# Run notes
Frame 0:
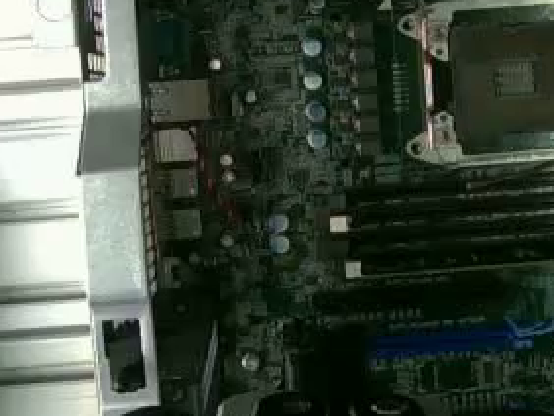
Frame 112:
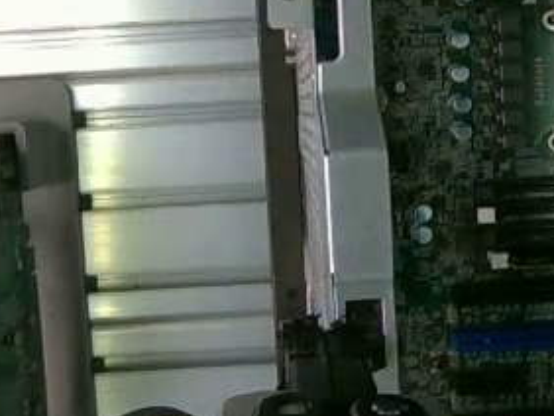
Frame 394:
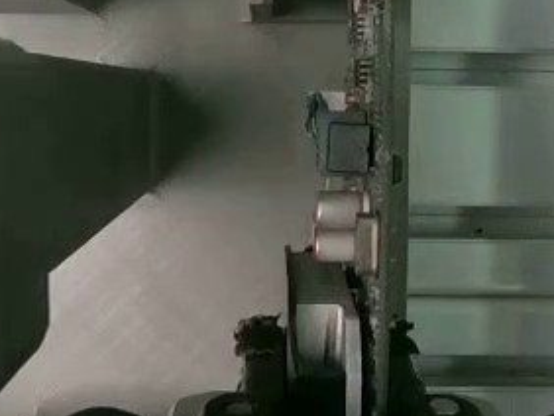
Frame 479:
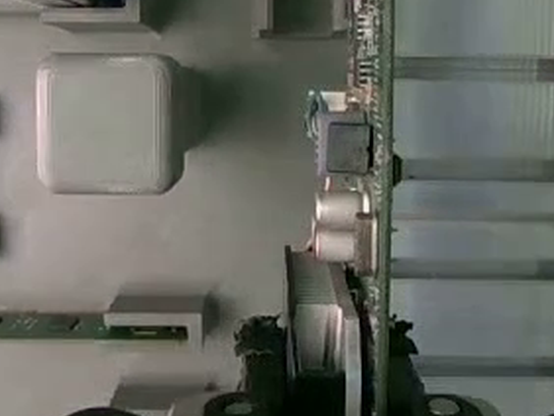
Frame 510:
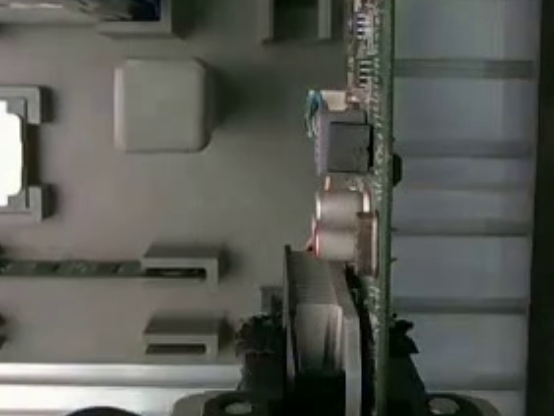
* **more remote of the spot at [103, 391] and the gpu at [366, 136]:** spot at [103, 391]
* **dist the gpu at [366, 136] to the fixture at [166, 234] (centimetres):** 26
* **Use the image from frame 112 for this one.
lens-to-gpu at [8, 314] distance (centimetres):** 32
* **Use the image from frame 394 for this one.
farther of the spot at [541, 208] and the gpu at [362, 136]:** spot at [541, 208]
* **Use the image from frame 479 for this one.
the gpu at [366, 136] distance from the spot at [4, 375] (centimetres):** 23
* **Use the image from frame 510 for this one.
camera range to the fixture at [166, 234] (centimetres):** 38
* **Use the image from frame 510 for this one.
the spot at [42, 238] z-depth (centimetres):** 38
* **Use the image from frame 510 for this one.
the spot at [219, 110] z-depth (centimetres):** 37
